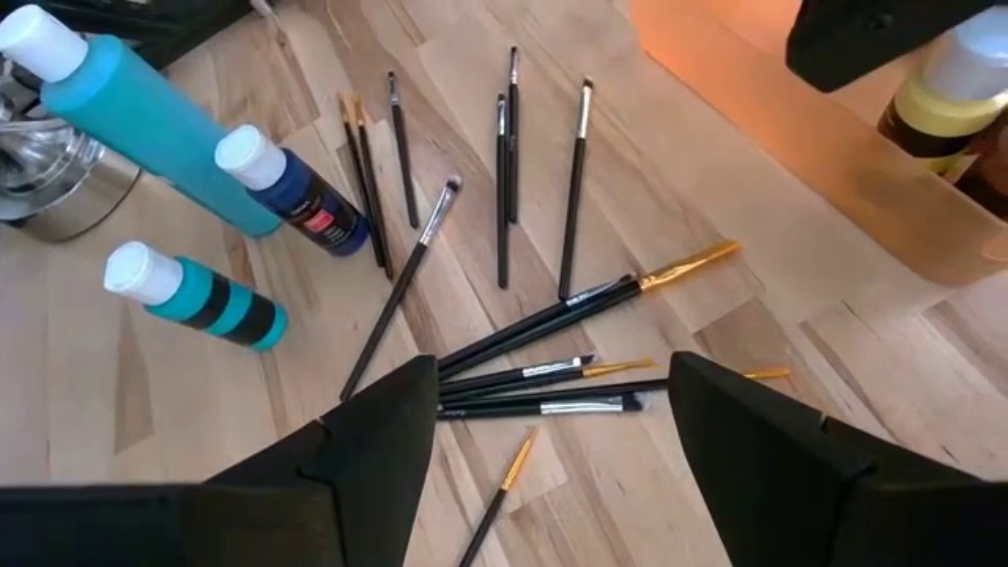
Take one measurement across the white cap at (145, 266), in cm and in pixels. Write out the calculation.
Real span ≈ 2.5 cm
Edges: (134, 298), (152, 249)
Span in pixels = √((152 − 134)² + (298 − 249)²) = 52 px
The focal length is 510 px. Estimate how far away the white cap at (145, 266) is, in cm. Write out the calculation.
Distance from the camera = focal length × real span / span in pixels = 510 × 2.5 / 52 = 24.5 cm
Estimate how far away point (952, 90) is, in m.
0.18
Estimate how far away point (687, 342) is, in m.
0.26
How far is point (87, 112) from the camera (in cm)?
24.7
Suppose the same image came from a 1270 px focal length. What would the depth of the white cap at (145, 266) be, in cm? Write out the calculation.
Distance from the camera = focal length × real span / span in pixels = 1270 × 2.5 / 52 = 61.1 cm
